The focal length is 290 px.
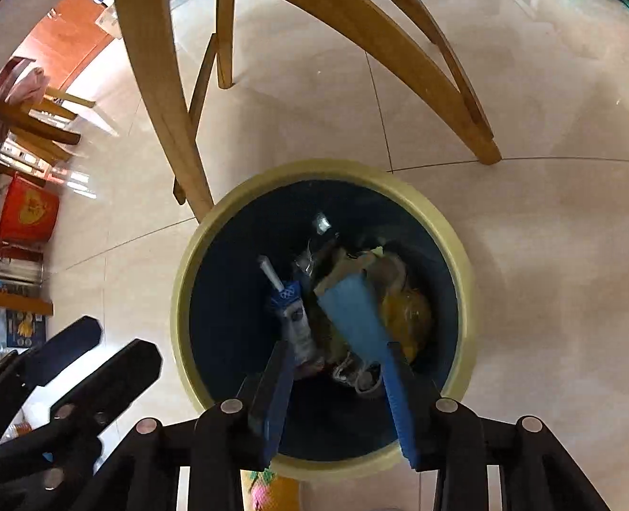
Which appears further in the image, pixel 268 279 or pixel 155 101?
pixel 268 279

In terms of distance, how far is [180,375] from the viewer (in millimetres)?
201

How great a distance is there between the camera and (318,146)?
514mm

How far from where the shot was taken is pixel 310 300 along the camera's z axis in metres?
0.342

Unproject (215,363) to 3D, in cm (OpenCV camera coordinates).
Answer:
(-9.2, 9.7, 24.5)

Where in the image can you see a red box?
(27, 210)

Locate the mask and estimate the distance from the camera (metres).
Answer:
(353, 315), 0.277 metres

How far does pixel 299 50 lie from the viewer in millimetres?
598

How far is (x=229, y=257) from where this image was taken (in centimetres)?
27.3

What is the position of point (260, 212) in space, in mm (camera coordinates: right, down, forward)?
(-49, -40, 261)

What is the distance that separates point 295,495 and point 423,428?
17.99 inches

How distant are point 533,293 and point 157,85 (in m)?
0.525

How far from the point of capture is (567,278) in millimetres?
324

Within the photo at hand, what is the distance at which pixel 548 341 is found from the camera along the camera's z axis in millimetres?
318

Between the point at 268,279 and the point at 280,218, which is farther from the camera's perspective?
the point at 268,279

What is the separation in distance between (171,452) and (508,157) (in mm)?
536

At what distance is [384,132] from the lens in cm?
47.5

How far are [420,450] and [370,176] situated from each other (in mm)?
169

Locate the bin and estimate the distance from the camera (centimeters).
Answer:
(319, 167), 21.0 centimeters

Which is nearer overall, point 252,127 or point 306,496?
point 306,496
